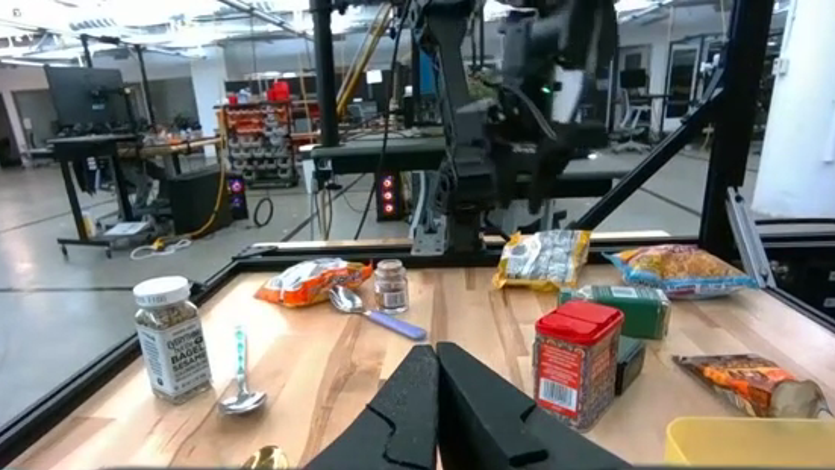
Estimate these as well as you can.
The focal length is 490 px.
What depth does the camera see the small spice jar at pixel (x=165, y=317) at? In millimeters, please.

425mm.

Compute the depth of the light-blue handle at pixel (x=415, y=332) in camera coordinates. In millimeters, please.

545mm.

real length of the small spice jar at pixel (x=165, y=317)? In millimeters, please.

113mm.

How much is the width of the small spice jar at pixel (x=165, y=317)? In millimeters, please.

55mm.

